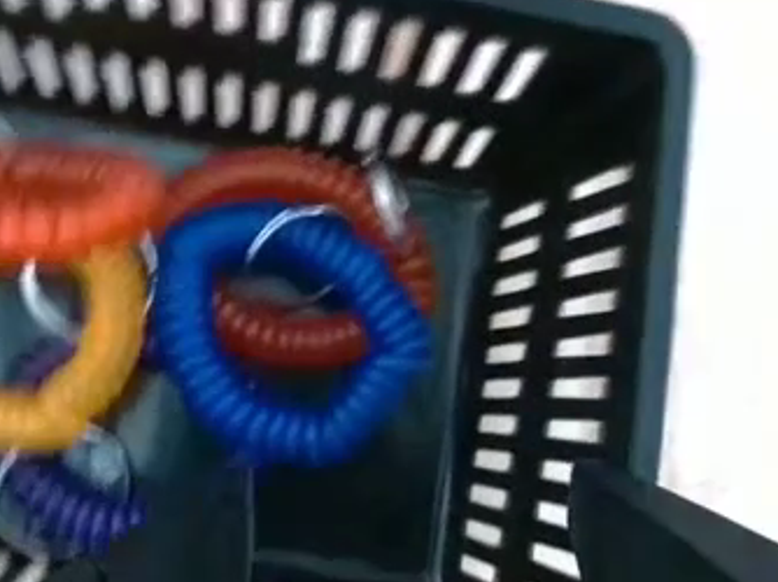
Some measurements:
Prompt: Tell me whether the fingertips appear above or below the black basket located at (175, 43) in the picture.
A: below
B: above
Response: A

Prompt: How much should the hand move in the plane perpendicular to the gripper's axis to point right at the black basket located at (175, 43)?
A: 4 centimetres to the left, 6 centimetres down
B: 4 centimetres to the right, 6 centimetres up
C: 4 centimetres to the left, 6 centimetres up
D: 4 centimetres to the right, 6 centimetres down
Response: C

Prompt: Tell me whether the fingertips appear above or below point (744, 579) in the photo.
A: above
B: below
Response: A

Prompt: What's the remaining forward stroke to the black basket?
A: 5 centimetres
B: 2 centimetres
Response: A

